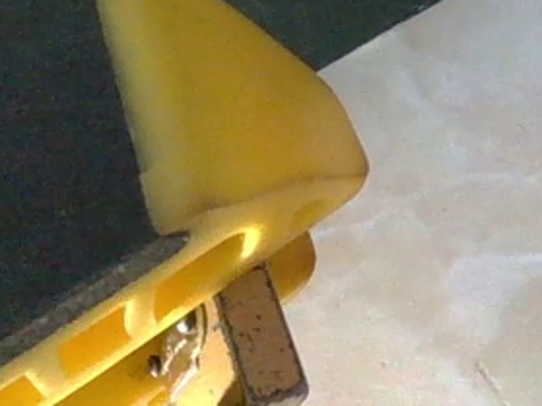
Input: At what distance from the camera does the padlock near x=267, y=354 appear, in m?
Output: About 0.084 meters from the camera.
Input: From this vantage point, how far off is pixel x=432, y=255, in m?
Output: It's 0.133 meters away.
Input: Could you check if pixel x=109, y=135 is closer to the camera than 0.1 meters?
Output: yes
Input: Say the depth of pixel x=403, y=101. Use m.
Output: Around 0.145 meters.
